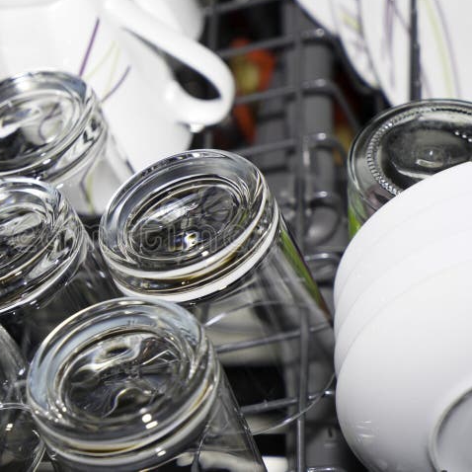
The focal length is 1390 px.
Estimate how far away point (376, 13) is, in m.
0.616
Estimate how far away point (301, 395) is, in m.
0.474
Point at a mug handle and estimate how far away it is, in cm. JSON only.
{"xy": [183, 54], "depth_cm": 60.0}
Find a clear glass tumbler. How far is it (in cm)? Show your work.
Pixel: (226, 275)
Endpoints: (147, 168), (315, 399)
Apparent size = √((315 − 147)² + (399 − 168)²) = 286 px
Real size ≈ 9.6 cm
Distance from the camera = focal length × real size ÷ apparent size = 1390 × 9.6 ÷ 286 = 46.7 cm
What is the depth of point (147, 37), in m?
0.593
